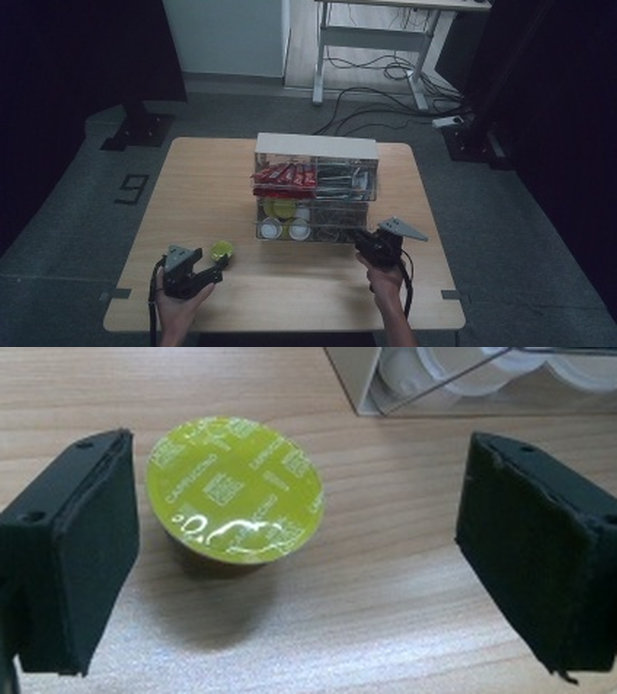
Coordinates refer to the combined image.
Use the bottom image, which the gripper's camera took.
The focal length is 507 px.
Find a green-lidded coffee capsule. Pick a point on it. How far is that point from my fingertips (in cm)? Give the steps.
Where the fingertips would meet: at (290, 451), depth ~ 10.8 cm
Green-lidded coffee capsule: at (236, 487), depth ~ 14.7 cm
Forward = object depth - fingertip depth = 14.7 - 10.8 = 3.9 cm
Right of the fingertips ~ -1.4 cm
Down from the fingertips ~ 0.9 cm
Total distance = sqrt(forward**2 + right**2 + down**2) = sqrt(3.9**2 + (-1.4)**2 + 0.9**2) = 4.2 cm
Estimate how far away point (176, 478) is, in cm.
14.4
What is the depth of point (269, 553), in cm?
13.7
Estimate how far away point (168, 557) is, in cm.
16.8
